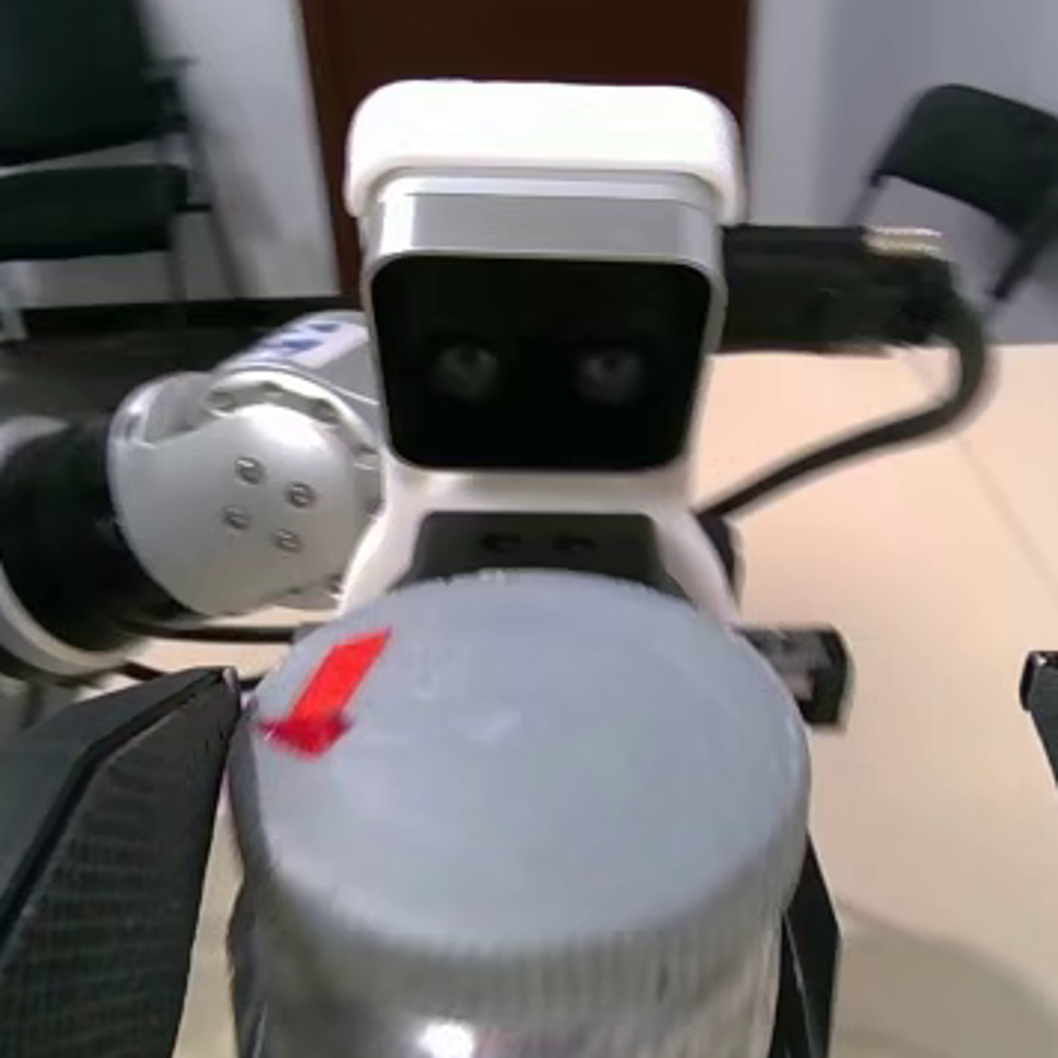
the lid at pixel (545,806) depth = 8.6 centimeters
width across the lid at pixel (545,806) = 4.4 centimeters
